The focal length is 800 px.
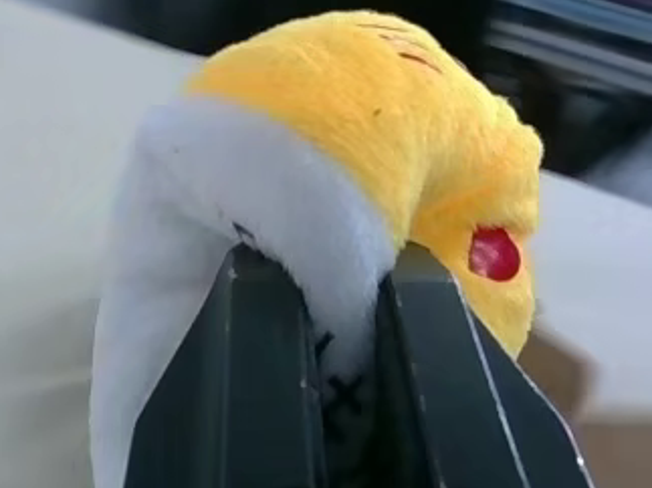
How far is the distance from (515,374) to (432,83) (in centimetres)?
4.9

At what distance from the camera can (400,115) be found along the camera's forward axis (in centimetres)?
9.3

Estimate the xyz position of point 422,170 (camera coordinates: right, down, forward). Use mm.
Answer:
(11, -9, 95)

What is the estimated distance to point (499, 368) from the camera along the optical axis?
0.069m

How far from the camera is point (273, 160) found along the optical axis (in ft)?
0.272

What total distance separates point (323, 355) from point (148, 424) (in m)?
0.018

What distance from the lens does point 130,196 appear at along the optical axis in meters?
0.102

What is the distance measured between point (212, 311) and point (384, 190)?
2.3 centimetres

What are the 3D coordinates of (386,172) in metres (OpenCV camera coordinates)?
(0.006, -0.008, 0.085)

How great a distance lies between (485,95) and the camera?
0.398 ft

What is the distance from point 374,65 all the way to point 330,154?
0.069 ft

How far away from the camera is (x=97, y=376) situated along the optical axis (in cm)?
10.9

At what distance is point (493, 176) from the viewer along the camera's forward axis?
0.380 ft

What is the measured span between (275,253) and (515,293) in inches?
2.00

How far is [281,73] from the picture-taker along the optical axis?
94 mm

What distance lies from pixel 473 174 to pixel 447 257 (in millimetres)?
13

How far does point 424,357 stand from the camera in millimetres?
68

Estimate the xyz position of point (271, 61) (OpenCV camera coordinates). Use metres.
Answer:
(-0.007, -0.022, 0.096)
